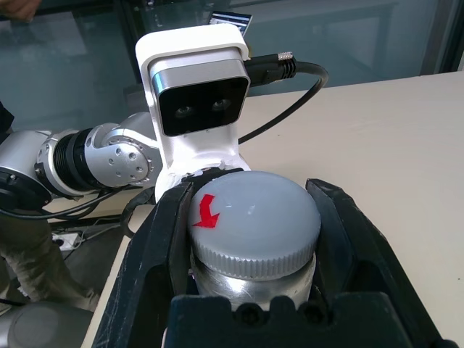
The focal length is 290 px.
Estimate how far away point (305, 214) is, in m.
0.11
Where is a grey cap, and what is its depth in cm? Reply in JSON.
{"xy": [255, 221], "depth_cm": 10.7}
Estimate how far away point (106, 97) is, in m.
1.20
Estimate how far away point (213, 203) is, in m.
0.11
